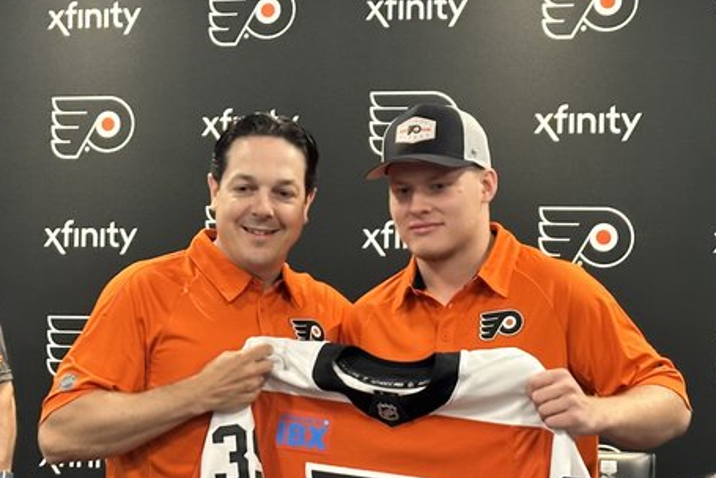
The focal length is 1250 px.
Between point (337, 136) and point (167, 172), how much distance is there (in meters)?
0.70

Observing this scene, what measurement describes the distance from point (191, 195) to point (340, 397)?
273 cm

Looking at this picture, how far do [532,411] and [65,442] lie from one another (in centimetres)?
85

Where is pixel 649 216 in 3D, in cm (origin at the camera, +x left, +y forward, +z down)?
(-106, 458, -8)

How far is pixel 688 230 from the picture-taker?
4.55 meters

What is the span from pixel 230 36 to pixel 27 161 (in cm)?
97

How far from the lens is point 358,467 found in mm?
2255

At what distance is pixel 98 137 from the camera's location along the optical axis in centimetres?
498

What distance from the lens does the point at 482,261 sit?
2375 mm

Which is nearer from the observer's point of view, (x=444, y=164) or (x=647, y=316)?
(x=444, y=164)

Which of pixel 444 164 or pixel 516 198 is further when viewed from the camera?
pixel 516 198

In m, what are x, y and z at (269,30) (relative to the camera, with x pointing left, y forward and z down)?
(0.34, 4.88, -0.81)

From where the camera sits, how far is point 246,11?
16.1 ft

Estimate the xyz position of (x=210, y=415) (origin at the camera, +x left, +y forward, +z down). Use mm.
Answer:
(271, 2275, 324)

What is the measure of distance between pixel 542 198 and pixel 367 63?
0.84 m

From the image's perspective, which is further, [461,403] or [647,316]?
[647,316]

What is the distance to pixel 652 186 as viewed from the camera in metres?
4.59

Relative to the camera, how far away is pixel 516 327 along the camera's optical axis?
2.27m

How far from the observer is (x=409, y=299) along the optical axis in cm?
241

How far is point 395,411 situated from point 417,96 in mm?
2675

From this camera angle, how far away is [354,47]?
4.82 m
